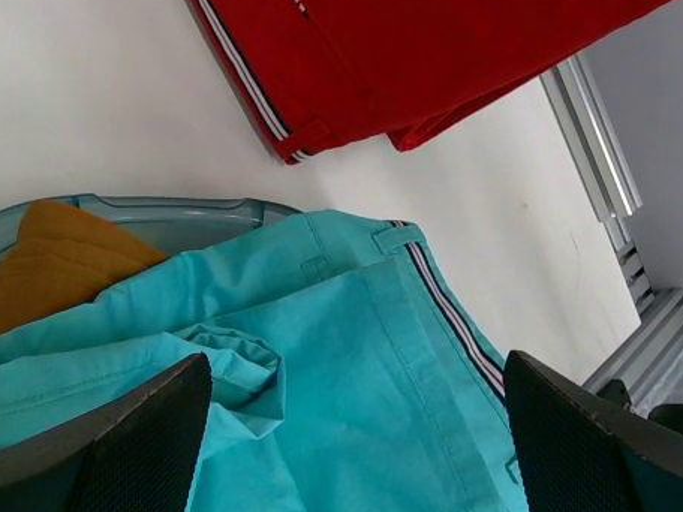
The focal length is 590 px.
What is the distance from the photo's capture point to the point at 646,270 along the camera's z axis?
30.78 inches

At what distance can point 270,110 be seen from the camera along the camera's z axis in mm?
428

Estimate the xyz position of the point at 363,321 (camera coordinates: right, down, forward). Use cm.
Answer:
(1.2, 3.6, 31.7)

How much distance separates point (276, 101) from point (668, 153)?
20.90 inches

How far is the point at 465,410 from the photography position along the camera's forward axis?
32.9 centimetres

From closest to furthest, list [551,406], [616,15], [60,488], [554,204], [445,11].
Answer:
[60,488] → [551,406] → [616,15] → [445,11] → [554,204]

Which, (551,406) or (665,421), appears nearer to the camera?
(551,406)

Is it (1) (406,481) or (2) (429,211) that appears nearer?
(1) (406,481)

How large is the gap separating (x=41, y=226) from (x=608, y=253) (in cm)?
62.6

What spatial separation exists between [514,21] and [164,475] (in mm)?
255

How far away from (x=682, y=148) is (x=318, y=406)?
59.8 centimetres

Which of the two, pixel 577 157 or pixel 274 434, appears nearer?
pixel 274 434

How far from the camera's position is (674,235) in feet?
2.435

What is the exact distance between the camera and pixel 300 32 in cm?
37.9

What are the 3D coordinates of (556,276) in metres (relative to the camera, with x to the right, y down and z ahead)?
(0.234, 0.022, 0.628)

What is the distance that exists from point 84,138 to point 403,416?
0.866 ft

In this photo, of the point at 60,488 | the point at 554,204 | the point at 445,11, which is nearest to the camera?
the point at 60,488

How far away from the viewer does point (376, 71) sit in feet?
1.141

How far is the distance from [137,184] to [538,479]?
0.340m

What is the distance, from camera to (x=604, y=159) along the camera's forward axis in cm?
66.4

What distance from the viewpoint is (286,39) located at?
0.390 meters

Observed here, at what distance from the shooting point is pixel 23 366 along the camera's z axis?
0.576 ft

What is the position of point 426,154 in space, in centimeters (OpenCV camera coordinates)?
(7.9, -9.3, 54.8)
